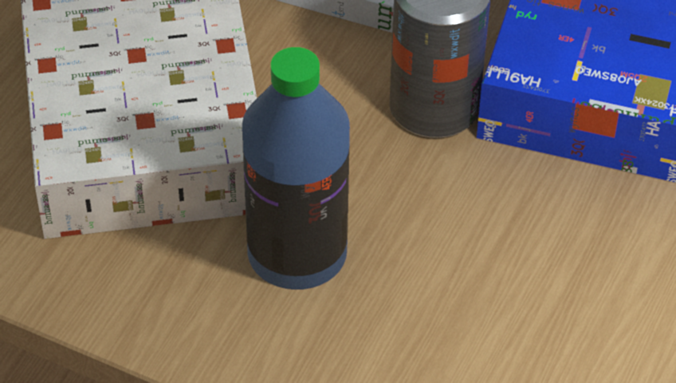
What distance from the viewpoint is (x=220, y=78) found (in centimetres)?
130.7

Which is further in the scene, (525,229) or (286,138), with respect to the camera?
(525,229)

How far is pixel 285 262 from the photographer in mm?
1238

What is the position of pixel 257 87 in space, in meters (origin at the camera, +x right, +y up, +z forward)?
(-0.060, 0.077, 1.381)

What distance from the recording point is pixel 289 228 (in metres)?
1.21

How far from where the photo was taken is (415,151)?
4.402 ft

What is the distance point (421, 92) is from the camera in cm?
131.2

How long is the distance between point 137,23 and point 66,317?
22.9 cm

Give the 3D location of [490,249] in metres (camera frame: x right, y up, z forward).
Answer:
(0.105, -0.040, 1.284)

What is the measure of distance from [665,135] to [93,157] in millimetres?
392

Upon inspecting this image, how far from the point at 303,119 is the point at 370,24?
0.28 m

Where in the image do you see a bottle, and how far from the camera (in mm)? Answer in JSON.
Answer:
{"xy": [296, 175], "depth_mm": 1171}

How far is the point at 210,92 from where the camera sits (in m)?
1.30

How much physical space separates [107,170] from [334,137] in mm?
174

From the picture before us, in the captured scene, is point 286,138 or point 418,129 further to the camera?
point 418,129

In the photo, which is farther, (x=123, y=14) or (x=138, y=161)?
(x=123, y=14)

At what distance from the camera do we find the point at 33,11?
4.423ft

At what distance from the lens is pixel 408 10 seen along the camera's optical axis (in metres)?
1.26
